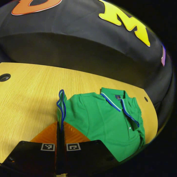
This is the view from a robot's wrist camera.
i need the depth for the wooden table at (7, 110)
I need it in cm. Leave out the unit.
10.1
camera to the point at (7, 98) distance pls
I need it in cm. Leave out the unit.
11.9
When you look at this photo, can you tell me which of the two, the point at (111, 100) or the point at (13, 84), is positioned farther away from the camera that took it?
point at (111, 100)
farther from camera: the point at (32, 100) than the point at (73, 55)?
nope
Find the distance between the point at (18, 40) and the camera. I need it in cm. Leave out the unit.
15.7
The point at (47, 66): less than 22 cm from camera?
nope
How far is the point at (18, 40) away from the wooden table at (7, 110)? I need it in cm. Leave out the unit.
30.4
